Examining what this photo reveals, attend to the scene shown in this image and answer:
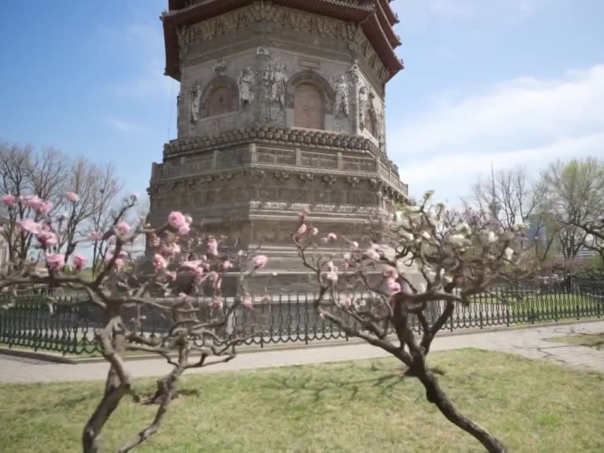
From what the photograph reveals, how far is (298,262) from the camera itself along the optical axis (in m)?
15.6

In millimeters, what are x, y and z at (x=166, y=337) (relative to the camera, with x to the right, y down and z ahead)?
(-1471, 1216, 4509)

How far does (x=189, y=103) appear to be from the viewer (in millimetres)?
19939

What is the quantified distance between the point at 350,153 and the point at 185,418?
555 inches

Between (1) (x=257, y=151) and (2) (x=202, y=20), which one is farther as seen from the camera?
(2) (x=202, y=20)

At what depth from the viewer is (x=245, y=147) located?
17010 millimetres

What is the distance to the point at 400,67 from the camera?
77.5ft

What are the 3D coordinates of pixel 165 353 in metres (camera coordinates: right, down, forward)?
(-1.20, 1.14, 3.68)

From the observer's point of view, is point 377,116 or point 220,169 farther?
point 377,116

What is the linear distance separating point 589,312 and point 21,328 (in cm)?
2013

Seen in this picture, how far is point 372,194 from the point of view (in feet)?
55.9

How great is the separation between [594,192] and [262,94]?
33244 mm

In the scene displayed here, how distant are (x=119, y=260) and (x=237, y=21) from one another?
17664 mm

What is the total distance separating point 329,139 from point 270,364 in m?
11.7

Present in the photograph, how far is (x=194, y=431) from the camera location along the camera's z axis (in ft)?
16.8

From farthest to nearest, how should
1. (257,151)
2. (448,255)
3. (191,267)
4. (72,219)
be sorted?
(72,219) > (257,151) > (191,267) > (448,255)

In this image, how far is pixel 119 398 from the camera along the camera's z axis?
2898 millimetres

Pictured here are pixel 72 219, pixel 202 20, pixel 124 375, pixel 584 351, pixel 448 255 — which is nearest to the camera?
pixel 124 375

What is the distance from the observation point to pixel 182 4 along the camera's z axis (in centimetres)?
2137

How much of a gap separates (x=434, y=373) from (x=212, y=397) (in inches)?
155

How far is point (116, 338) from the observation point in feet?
10.5

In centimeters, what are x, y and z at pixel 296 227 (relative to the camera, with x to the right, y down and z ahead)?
(-21, 4, 1630)
